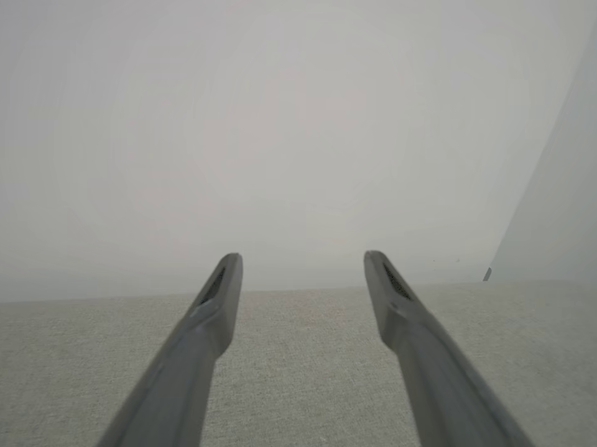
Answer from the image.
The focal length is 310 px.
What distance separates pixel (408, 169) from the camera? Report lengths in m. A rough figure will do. I'd estimate 0.54 meters.
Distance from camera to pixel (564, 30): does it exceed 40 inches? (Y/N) N
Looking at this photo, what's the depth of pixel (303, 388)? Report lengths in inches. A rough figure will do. Close to 10 inches.
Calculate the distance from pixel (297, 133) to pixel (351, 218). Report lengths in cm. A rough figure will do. 18 centimeters or so.
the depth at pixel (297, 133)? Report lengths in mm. 451 millimeters.
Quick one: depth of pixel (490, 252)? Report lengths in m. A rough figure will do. About 0.71 meters.
